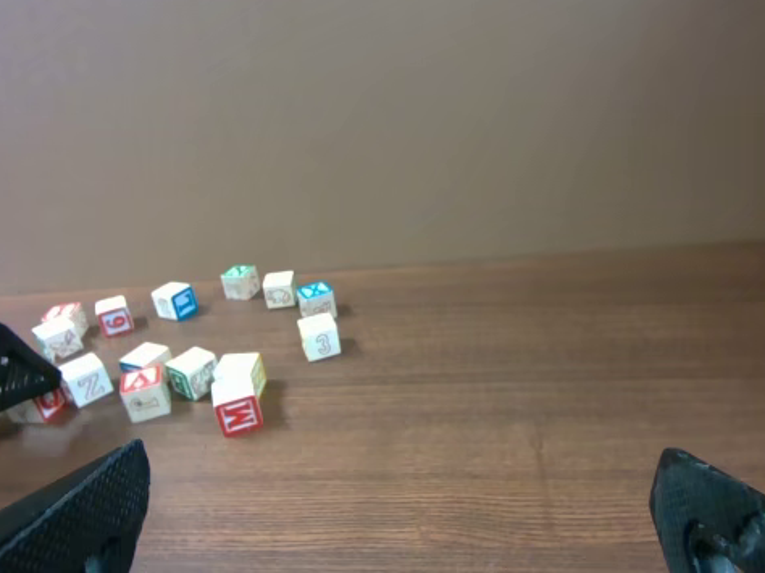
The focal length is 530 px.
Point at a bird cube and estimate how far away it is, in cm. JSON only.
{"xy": [144, 394], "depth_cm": 40.3}
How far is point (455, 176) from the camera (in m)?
0.589
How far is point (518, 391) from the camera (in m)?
0.401
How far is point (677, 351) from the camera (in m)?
0.427
